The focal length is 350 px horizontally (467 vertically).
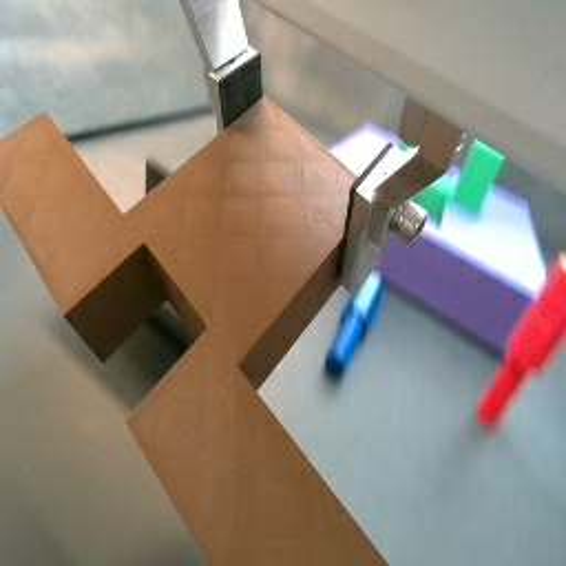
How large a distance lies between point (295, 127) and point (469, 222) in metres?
0.280

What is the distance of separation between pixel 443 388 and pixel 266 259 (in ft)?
0.677

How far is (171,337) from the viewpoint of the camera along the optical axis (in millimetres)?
231

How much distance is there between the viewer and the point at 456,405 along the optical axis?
25.7cm

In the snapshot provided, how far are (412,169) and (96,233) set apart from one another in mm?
111

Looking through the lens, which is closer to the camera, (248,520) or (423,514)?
(248,520)

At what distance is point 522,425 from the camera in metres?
0.260

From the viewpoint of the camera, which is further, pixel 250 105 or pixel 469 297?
pixel 469 297

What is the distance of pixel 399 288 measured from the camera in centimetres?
33.7

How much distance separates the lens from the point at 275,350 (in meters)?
0.124

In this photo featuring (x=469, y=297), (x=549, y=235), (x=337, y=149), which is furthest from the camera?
(x=549, y=235)

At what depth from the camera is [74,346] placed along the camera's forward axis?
0.207 metres

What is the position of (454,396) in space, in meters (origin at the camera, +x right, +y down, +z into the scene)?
(0.136, 0.066, 0.262)

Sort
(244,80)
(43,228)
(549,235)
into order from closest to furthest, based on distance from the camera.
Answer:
1. (43,228)
2. (244,80)
3. (549,235)

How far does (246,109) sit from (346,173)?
0.171ft

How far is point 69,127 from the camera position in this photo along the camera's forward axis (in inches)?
14.32

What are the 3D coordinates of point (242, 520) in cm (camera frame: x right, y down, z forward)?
(-0.9, 4.6, 8.9)

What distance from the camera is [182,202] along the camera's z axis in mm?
135

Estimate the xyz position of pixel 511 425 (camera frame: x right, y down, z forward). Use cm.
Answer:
(17.7, 8.1, 25.7)

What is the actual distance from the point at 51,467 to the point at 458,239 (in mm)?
330

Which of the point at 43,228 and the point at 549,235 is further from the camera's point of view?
the point at 549,235

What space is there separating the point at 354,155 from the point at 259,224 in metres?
0.308

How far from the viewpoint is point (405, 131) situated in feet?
0.358
